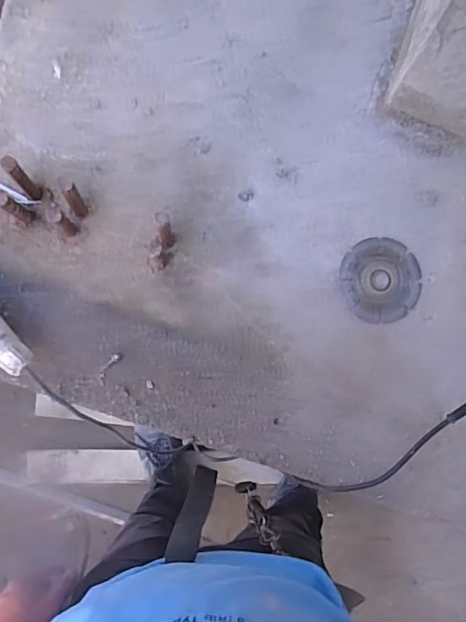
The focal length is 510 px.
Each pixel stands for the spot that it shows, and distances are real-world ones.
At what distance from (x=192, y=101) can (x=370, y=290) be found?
314mm

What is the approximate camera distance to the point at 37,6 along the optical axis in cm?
66.4

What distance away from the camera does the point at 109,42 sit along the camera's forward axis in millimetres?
658

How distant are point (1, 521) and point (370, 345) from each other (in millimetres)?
1165

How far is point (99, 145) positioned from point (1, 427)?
966 mm

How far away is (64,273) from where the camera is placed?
25.08 inches

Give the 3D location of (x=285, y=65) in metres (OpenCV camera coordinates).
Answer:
(0.067, -0.295, 0.657)

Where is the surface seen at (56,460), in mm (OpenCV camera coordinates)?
(-456, 394, 1327)

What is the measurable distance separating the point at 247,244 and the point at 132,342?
7.25 inches

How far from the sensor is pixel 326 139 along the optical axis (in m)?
0.648

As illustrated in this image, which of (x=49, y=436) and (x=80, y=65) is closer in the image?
(x=80, y=65)

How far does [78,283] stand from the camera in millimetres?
635

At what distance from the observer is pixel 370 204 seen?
0.640 m

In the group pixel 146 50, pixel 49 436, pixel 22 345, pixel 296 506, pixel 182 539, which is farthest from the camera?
pixel 49 436

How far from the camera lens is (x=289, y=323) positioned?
2.057 feet

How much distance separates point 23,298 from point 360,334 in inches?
16.20

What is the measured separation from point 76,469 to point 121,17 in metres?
1.042

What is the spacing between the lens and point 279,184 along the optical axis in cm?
64.4

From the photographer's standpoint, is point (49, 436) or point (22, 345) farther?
point (49, 436)

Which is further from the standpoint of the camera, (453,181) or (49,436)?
(49,436)

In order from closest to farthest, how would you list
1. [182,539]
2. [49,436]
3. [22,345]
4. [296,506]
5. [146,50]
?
1. [182,539]
2. [22,345]
3. [146,50]
4. [296,506]
5. [49,436]

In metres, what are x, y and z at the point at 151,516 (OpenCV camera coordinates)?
(-0.133, 0.342, 0.820)

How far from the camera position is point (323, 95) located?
0.653 metres
